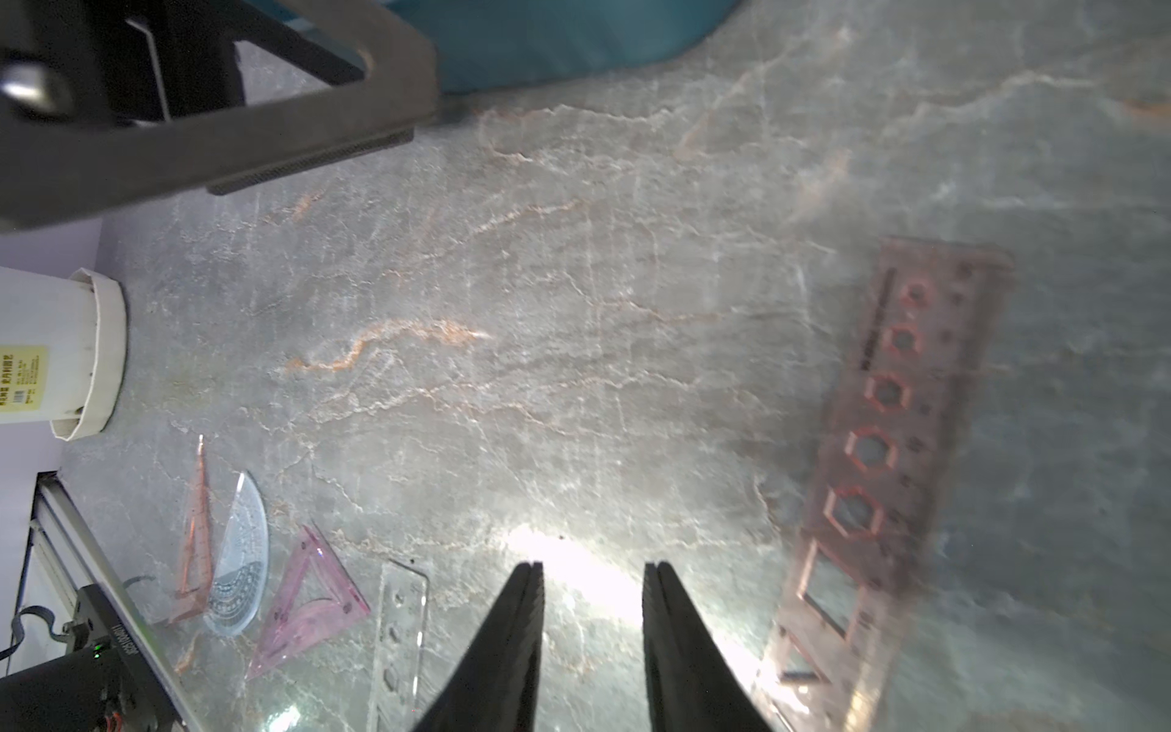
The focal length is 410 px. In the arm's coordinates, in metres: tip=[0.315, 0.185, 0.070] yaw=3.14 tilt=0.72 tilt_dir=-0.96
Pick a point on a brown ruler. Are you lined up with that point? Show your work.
Brown ruler: pixel (941, 288)
Going straight down, the gripper lands at: (668, 520)
Offset right in the picture ≈ 0.084 m
Offset up in the picture ≈ 0.073 m
Picture right, in the arm's axes = (cos(yaw), sin(yaw)) = (cos(3.14), sin(3.14)) = (-1.000, 0.002)
Picture up, in the arm's axes = (-sin(yaw), cos(yaw)) = (-0.002, -1.000)
Move = offset right × picture right + offset up × picture up = 0.084 × (-1.000, 0.002) + 0.073 × (-0.002, -1.000) = (-0.084, -0.073) m
Target = tip + move = (0.315, 0.185) + (-0.084, -0.073) = (0.231, 0.112) m
Length of the move = √((-0.084)² + (-0.073)²) = 0.111 m
Lined up (within 0.02 m)? 0.111 ≥ 0.02, so no
